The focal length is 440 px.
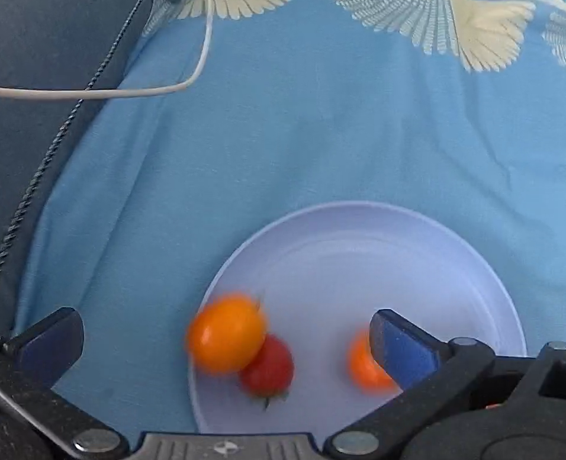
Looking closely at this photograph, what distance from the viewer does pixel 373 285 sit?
264 mm

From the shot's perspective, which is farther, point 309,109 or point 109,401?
point 309,109

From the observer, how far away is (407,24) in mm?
409

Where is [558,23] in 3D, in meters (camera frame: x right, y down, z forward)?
(0.350, -0.243, 0.423)

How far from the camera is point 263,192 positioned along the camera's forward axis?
298 mm

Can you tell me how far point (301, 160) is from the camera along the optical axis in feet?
1.030

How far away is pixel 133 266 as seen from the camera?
26.2 centimetres

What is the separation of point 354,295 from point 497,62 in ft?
1.057

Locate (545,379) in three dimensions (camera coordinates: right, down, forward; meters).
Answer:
(0.057, 0.032, 0.079)

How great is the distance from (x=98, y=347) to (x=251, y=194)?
14.1 centimetres

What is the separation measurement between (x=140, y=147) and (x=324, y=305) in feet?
0.579

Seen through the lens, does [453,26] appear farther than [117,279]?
Yes

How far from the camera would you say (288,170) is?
0.309 metres

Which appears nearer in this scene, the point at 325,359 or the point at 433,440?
the point at 433,440

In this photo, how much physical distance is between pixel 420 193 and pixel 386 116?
0.247 feet

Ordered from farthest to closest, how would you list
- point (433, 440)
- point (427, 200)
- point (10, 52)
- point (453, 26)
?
point (453, 26), point (427, 200), point (10, 52), point (433, 440)

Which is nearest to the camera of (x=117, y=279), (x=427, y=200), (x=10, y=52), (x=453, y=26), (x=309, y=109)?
(x=10, y=52)

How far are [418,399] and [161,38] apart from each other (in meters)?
0.391

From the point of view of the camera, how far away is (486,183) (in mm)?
323

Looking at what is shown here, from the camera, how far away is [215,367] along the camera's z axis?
0.199 metres

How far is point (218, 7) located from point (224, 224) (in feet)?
0.853

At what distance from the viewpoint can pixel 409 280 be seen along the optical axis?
26.6 cm

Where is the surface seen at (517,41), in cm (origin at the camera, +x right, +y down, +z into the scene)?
(28.4, -21.4, 43.2)
